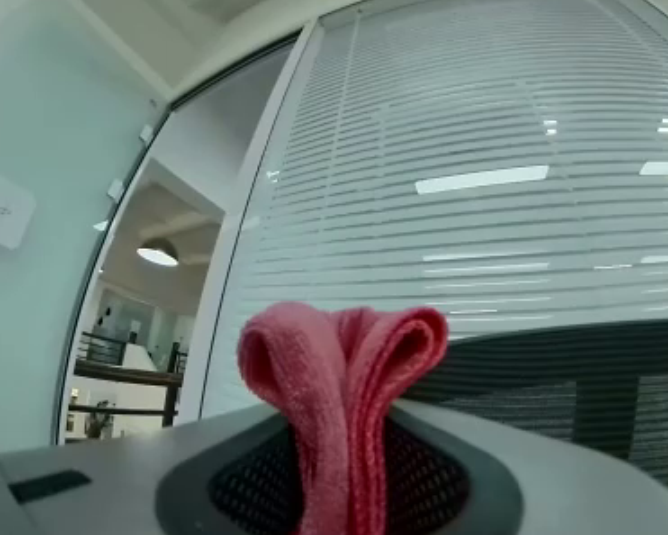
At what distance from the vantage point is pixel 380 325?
8.7 centimetres

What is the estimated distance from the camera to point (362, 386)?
3.01 inches

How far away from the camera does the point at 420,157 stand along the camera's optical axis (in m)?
0.416

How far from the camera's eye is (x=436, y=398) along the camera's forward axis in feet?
0.401

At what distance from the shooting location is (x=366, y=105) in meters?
0.530

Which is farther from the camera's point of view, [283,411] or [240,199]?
[240,199]

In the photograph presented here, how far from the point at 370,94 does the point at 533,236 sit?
464 mm

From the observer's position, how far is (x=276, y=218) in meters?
0.491

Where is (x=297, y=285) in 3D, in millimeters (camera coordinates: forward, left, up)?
(411, 55, -28)

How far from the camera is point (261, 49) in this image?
951 millimetres

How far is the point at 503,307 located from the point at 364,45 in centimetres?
80.4

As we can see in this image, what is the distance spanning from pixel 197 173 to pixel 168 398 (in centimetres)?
144.4

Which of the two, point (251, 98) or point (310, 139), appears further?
point (251, 98)

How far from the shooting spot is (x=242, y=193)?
52.1cm

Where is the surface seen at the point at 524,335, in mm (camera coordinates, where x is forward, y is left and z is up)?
(124, -102, -37)

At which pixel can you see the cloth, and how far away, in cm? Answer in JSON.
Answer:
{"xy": [343, 424], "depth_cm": 7.1}

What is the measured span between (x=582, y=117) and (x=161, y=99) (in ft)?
5.659

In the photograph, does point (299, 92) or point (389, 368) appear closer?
point (389, 368)
